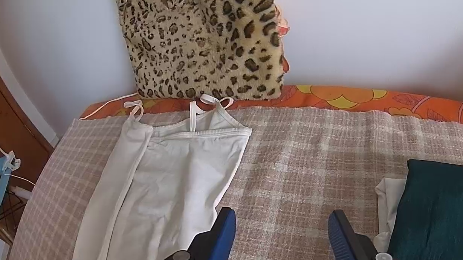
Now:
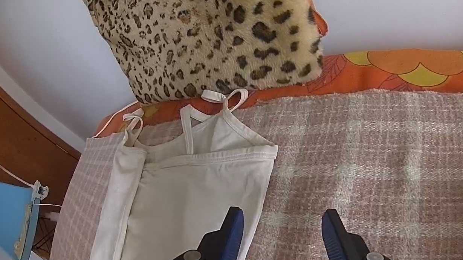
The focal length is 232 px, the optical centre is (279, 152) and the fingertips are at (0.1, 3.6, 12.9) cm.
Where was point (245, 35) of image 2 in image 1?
[239, 64]
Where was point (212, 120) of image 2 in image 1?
[210, 113]
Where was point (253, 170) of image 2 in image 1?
[237, 139]
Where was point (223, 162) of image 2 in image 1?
[218, 135]
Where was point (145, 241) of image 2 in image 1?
[150, 186]
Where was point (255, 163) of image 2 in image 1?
[239, 136]
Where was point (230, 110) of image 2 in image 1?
[223, 108]
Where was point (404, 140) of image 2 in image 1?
[321, 132]
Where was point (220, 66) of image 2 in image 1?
[218, 80]
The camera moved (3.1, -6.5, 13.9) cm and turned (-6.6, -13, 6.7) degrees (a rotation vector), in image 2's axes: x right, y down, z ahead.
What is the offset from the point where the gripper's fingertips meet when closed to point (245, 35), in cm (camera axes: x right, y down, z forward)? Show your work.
In image 1: (239, 64)
Lens distortion: large, but it has little effect on this depth
Corrected for the turn = (239, 64) rotated by (6.6, 13, -6.7) degrees = (279, 36)
Disparity in x = 279 − 245 = 34 px
Pixels from centre = 279 − 279 = 0 px
Depth = (focal length × move right − pixels from centre × move ahead) / disparity = (232 × 3.1 − 0 × 13.9) / 34 = (719.2 − 0) / 34 = 719.2 / 34 = 21.2 cm
Right of the camera ≈ -3.5 cm
Down from the camera ≈ -11.9 cm
Offset = (right, down, depth) − fingertips = (-3.5, -11.9, 21.2) − (0.1, 3.6, 12.9) = (-3.6, -15.5, 8.3) cm
Between the fingers? no
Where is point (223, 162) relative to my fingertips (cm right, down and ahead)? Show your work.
In image 1: (218, 135)
Lens distortion: small
Corrected for the turn = (218, 135) rotated by (6.6, 13, -6.7) degrees = (268, 113)
Disparity in y = 113 − 162 = -49 px
Pixels from centre = 113 − 152 = -39 px
Depth = (focal length × move down − pixels from centre × move ahead) / disparity = (232 × (-6.5) − (-39) × 13.9) / (-49) = (-1508 − (-542.1)) / (-49) = -965.9 / (-49) = 19.7 cm
Right of the camera = (x − centre x) × depth / focal length = (223 − 279) × 19.7 / 232 = -4.8 cm
Down from the camera = (y − centre y) × depth / focal length = (162 − 152) × 19.7 / 232 = 0.8 cm
Offset = (right, down, depth) − fingertips = (-4.8, 0.8, 19.7) − (0.1, 3.6, 12.9) = (-4.9, -2.8, 6.8) cm
Between the fingers? no
